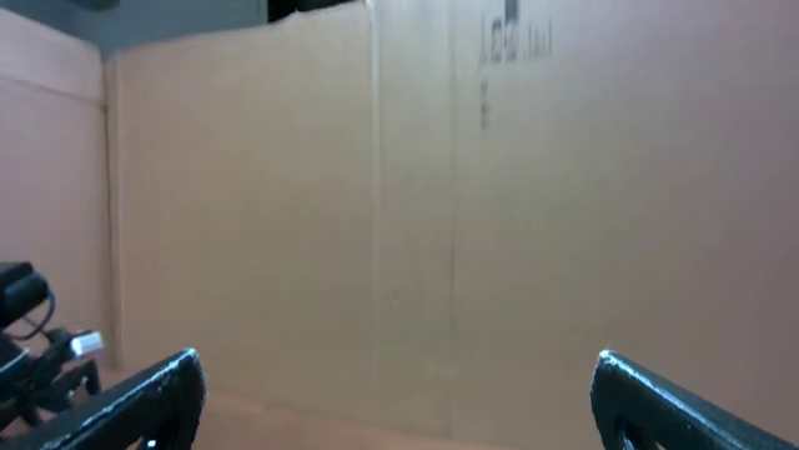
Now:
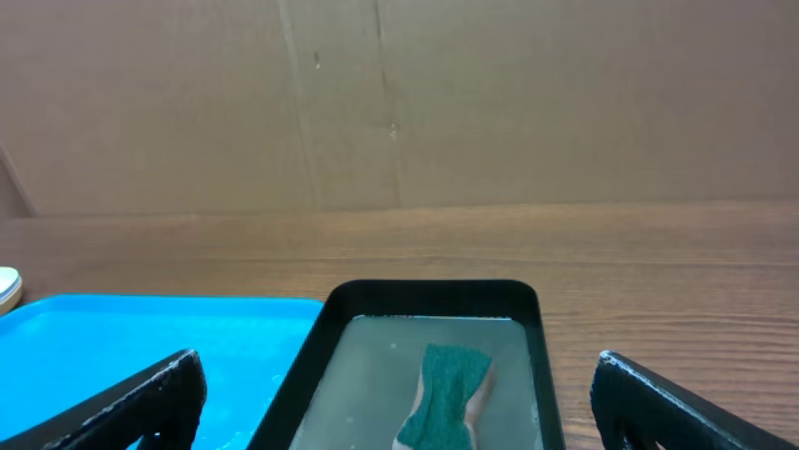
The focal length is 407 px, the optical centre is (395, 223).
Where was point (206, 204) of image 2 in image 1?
[271, 394]
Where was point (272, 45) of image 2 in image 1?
[361, 279]
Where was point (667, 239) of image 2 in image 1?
out of view
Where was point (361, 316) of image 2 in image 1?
out of view
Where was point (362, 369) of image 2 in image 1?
out of view
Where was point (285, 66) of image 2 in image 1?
[368, 297]
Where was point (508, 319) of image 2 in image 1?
out of view
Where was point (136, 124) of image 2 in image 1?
[234, 315]
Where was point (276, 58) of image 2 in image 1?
[362, 289]
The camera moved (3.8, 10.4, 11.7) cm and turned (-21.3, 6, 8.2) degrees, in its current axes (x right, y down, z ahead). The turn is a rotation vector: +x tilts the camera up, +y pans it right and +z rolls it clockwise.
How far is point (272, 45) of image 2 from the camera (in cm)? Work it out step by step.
In image 1: (361, 279)
Lens distortion: small
Corrected for the turn = (361, 279) rotated by (21.3, -6, -8.2) degrees = (314, 133)
Parallax in y = 133 - 45 = 88 px
Pixels from centre = 133 - 223 = -90 px
Depth = (focal length * move down - pixels from centre * move ahead) / parallax = (407 * 10.4 - (-90) * 11.7) / 88 = (4232.8 - (-1053)) / 88 = 5285.8 / 88 = 60.1 cm
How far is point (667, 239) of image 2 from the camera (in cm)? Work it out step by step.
In image 1: out of view, so can't triangulate
Depth: about 47.4 cm
